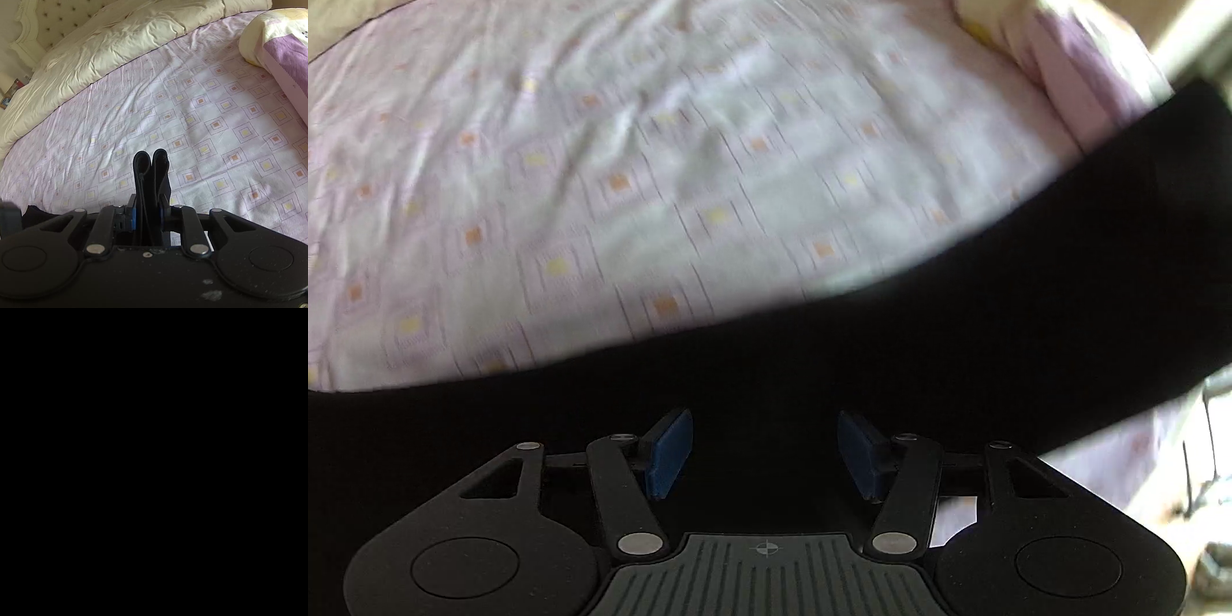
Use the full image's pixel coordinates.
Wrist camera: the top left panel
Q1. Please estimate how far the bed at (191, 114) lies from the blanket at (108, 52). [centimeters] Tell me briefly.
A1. About 46.0 centimetres, straight-line.

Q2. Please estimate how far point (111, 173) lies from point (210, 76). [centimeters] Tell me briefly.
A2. About 35.5 centimetres, straight-line.

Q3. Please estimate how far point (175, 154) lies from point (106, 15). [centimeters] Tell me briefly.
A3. About 147.1 centimetres, straight-line.

